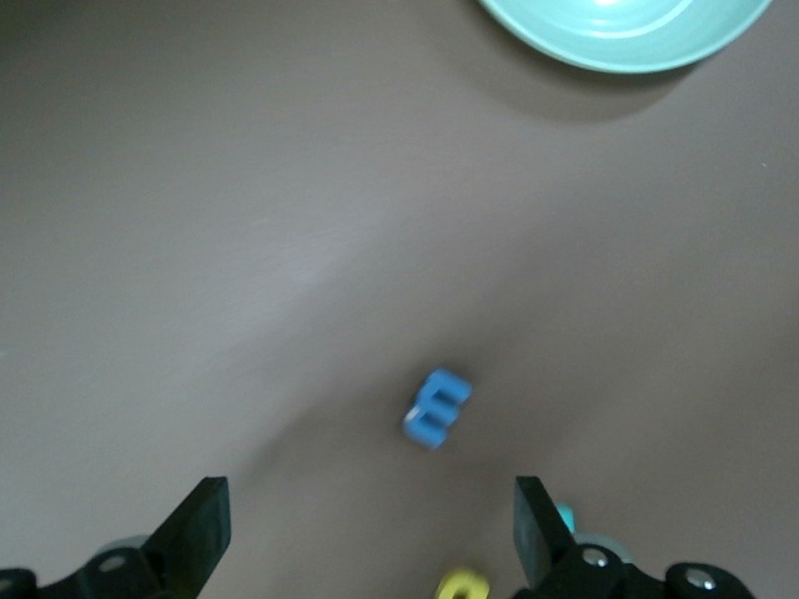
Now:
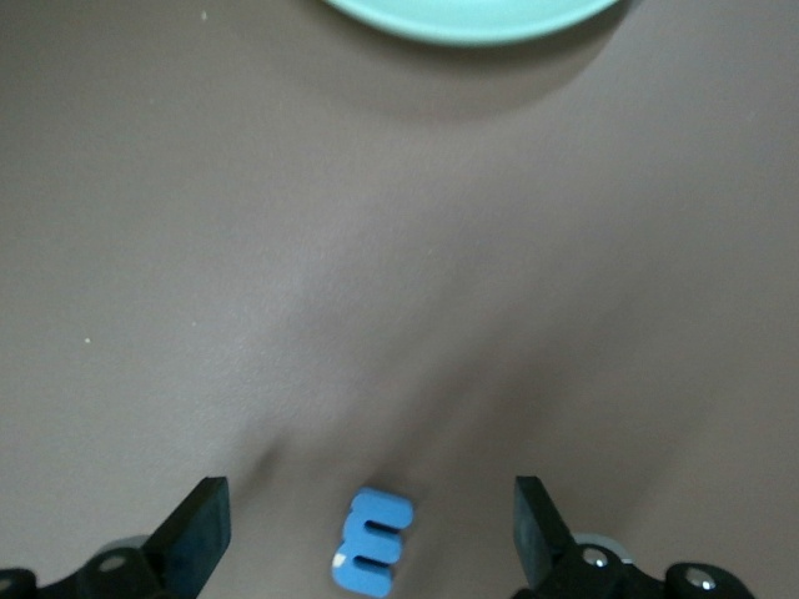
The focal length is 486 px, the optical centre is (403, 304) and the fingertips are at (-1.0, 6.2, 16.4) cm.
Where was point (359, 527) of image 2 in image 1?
[430, 396]
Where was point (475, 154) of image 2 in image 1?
[565, 148]
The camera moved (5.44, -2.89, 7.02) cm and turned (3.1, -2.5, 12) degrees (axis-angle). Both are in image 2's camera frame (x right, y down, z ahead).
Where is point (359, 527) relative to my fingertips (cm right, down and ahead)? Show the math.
In image 1: (430, 396)
Lens distortion: small
Corrected for the turn = (430, 396) rotated by (-3.1, 2.5, -12) degrees = (473, 414)
Disparity in x = 473 - 359 = 114 px
Pixels from centre = 473 - 403 = 70 px
Depth = (focal length * move right - pixels from centre * move ahead) / disparity = (486 * 5.44 - 70 * 7.02) / 114 = (2643.84 - 491.4) / 114 = 2152.44 / 114 = 18.9 cm
Right of the camera = (x - centre x) * depth / focal length = (359 - 403) * 18.9 / 486 = -1.7 cm
Down from the camera = (y - centre y) * depth / focal length = (527 - 304) * 18.9 / 486 = 8.7 cm
From the fingertips = (right, down, depth) - fingertips = (-1.7, 8.7, 18.9) - (-1.0, 6.2, 16.4) = (-0.7, 2.5, 2.5) cm
Is that point where the fingertips would close? no
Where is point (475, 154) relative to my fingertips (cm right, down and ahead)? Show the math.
In image 1: (565, 148)
Lens distortion: small
Corrected for the turn = (565, 148) rotated by (-3.1, 2.5, -12) degrees = (552, 142)
Disparity in x = 552 - 475 = 77 px
Pixels from centre = 552 - 403 = 149 px
Depth = (focal length * move right - pixels from centre * move ahead) / disparity = (486 * 5.44 - 149 * 7.02) / 77 = (2643.84 - 1045.98) / 77 = 1597.86 / 77 = 20.8 cm
Right of the camera = (x - centre x) * depth / focal length = (475 - 403) * 20.8 / 486 = 3.1 cm
Down from the camera = (y - centre y) * depth / focal length = (154 - 304) * 20.8 / 486 = -6.4 cm
From the fingertips = (right, down, depth) - fingertips = (3.1, -6.4, 20.8) - (-1.0, 6.2, 16.4) = (4.1, -12.6, 4.4) cm
Is that point where the fingertips would close? no
